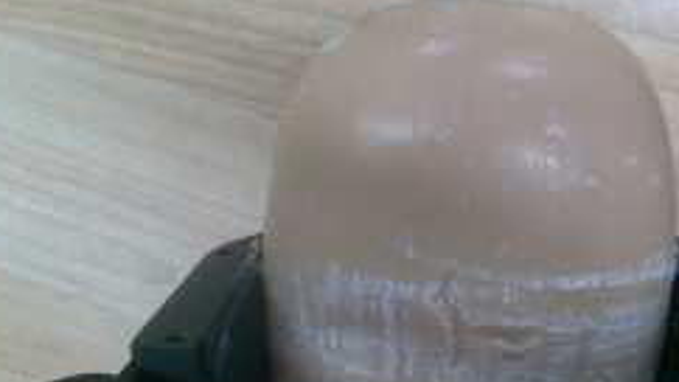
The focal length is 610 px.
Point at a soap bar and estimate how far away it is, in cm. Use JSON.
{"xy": [469, 240], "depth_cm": 7.0}
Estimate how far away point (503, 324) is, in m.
0.074
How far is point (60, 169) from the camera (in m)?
0.148
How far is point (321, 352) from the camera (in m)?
0.079
